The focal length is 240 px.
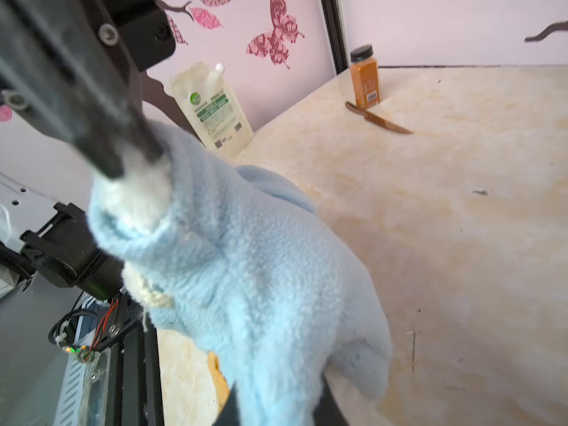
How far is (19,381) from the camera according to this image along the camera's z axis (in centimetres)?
35.1

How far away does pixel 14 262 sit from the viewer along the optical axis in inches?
21.76

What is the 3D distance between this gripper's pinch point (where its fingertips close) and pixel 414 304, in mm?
187

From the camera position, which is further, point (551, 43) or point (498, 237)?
point (551, 43)

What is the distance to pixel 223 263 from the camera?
72 mm

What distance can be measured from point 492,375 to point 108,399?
14.81 inches

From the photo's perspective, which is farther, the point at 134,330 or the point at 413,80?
the point at 413,80

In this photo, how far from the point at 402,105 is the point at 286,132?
0.258 meters

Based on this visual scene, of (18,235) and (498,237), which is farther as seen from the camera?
(18,235)

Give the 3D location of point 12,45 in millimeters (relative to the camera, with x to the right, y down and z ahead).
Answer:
(-55, -32, 46)

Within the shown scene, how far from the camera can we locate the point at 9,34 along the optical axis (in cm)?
4.6

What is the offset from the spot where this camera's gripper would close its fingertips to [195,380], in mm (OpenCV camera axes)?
(-92, 121, 165)

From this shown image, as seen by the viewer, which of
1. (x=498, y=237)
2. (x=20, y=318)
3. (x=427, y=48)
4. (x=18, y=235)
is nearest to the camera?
(x=498, y=237)

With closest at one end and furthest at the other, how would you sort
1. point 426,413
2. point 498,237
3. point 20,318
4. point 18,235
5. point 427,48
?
point 426,413 < point 498,237 < point 18,235 < point 20,318 < point 427,48

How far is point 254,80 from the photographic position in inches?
26.63

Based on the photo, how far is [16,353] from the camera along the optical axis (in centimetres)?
39.9

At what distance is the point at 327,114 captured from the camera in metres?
0.570

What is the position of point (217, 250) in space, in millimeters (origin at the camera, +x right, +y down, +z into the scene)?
(-20, 10, 72)

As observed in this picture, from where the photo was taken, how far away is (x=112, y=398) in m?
0.279

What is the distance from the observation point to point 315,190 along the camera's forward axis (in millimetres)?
397

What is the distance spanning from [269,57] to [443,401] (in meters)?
0.752

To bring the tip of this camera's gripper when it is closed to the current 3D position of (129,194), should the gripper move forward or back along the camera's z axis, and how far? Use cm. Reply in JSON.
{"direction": "back", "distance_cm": 3.8}

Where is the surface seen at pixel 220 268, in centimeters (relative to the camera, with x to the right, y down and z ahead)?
(-1.9, 1.5, 7.2)

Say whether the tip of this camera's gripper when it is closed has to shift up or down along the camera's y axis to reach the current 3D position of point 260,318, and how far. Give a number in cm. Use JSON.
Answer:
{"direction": "up", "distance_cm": 1.9}

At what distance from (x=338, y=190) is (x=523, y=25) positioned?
433mm

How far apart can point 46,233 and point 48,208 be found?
31 millimetres

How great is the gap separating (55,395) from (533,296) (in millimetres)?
531
